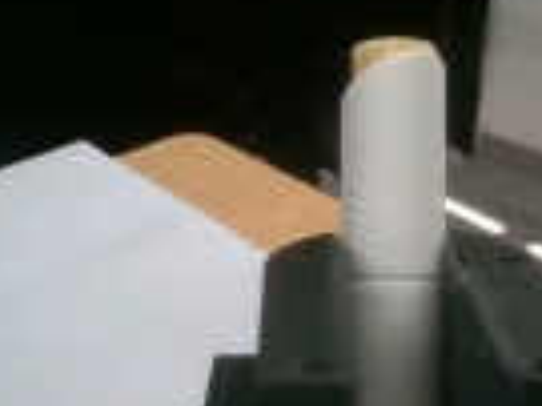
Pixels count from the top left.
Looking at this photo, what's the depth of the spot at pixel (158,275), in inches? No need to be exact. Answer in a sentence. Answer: The depth is 19 in.
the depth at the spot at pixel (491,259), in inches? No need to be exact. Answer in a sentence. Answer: Its depth is about 4 in.
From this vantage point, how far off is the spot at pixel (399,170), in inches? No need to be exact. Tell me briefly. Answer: Depth: 4 in.
